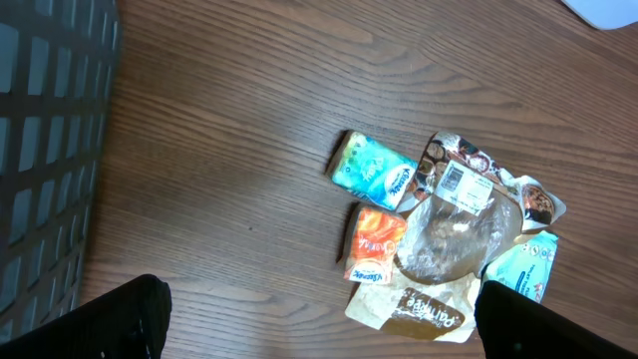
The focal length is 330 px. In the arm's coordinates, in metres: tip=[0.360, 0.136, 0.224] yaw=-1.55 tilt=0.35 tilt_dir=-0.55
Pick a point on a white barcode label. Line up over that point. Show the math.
White barcode label: pixel (464, 188)
Going straight down, the gripper lands at: (274, 176)
Gap right in the image ≈ 0.188 m
Gap up in the image ≈ -0.012 m
Image right, in the arm's axes = (cos(yaw), sin(yaw)) = (cos(-1.55), sin(-1.55)) = (0.021, -1.000)
Image up, in the arm's axes = (-sin(yaw), cos(yaw)) = (1.000, 0.021)
Move = gap right × image right + gap up × image up = 0.188 × (0.021, -1.000) + (-0.012) × (1.000, 0.021) = (-0.008, -0.188) m
New position = tip + move = (0.360, 0.136) + (-0.008, -0.188) = (0.352, -0.052) m
Length of the move = √((-0.008)² + (-0.188)²) = 0.188 m
Lined up to begin with (within 0.02 m)? 0.188 ≥ 0.02, so no
